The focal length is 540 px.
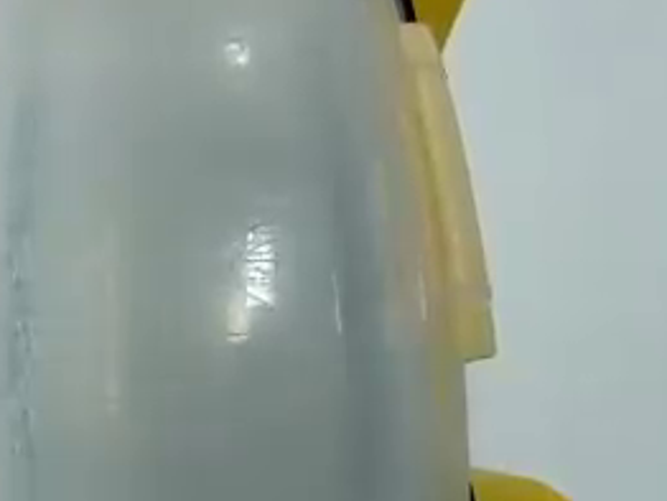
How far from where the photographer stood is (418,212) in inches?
3.62

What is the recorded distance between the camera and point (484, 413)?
15.6 cm

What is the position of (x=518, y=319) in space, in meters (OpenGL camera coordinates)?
(0.059, -0.022, -0.164)

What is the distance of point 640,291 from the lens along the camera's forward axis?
173 mm

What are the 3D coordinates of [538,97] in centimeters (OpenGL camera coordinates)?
(7.8, 5.3, -18.3)

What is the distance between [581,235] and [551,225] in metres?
0.013

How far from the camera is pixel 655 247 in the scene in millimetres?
177

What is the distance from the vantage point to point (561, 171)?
0.583 feet

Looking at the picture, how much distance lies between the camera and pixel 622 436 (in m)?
0.161

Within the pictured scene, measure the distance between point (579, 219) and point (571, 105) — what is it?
0.044 meters

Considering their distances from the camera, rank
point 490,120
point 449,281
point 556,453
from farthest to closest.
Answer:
point 490,120
point 556,453
point 449,281

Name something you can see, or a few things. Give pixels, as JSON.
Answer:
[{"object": "food container", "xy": [169, 286]}]

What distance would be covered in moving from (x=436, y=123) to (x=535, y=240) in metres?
0.091

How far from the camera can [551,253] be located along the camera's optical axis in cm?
17.1

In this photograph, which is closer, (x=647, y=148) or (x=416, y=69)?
(x=416, y=69)

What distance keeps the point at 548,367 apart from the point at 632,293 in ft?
0.147

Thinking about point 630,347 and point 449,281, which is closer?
point 449,281

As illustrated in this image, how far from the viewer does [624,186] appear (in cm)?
18.1
